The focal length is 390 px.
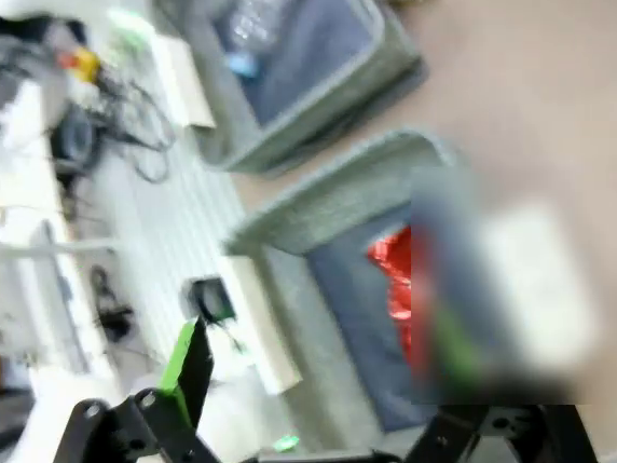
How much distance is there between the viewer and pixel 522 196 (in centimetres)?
31.5

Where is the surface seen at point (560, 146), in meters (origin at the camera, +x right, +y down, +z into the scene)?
(0.221, -0.075, 0.290)

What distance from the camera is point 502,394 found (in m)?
0.089

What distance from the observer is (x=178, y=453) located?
76mm

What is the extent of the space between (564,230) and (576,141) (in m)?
0.078

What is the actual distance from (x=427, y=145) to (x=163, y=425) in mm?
252

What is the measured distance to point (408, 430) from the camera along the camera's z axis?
0.355 meters

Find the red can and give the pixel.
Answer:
(394, 275)

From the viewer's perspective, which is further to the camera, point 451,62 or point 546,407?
point 451,62

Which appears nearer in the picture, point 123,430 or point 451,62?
point 123,430

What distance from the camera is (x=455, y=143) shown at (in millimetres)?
343

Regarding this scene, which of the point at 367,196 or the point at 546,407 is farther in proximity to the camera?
the point at 367,196

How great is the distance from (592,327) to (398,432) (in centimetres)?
21.8

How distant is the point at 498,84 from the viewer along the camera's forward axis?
1.038ft

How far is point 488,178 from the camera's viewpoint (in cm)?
33.1

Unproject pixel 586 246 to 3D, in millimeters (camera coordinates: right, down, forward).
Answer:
(239, 12, 279)

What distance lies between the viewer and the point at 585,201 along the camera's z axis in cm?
27.9

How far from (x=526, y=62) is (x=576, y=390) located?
29.9 centimetres
